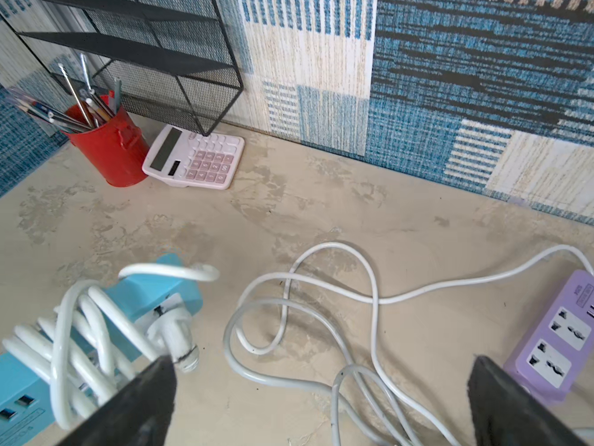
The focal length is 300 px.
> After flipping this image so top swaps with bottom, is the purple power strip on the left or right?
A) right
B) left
A
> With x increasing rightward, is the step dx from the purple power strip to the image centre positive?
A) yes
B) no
B
